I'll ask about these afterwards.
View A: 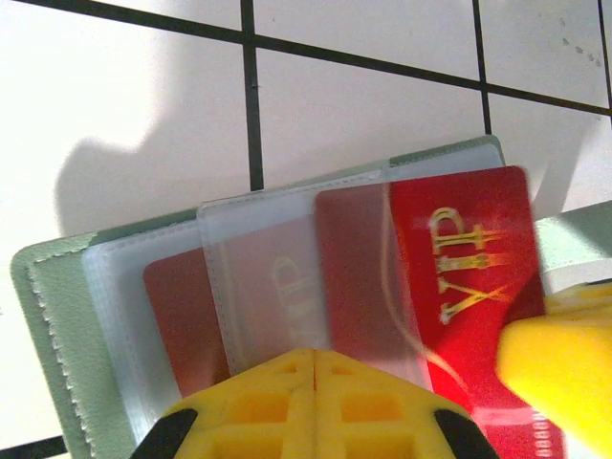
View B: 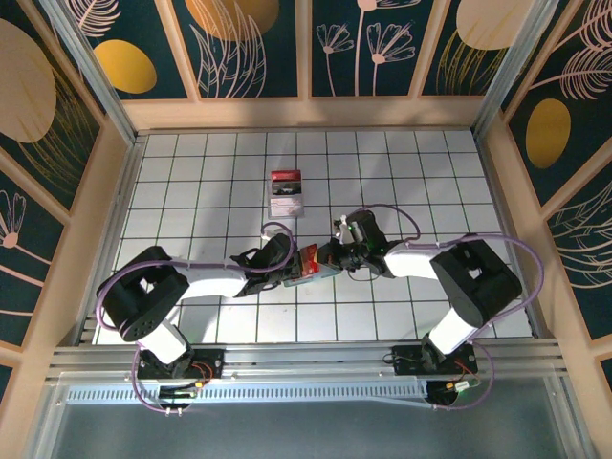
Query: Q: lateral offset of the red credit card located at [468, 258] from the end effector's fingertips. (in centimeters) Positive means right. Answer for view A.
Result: 4.0
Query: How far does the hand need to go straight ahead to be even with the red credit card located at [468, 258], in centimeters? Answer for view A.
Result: 1.4
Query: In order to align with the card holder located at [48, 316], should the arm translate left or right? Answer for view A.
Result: left
